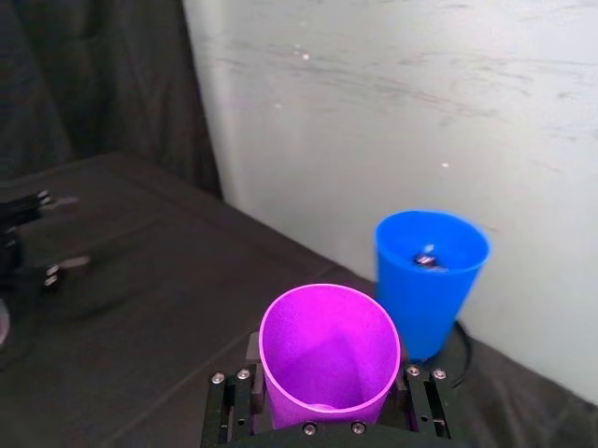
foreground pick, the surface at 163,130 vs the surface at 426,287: The surface at 426,287.
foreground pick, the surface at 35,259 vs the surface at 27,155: The surface at 35,259.
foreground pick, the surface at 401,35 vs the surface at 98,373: The surface at 98,373.
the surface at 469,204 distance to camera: 62.9cm.
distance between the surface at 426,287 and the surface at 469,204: 49.6cm.
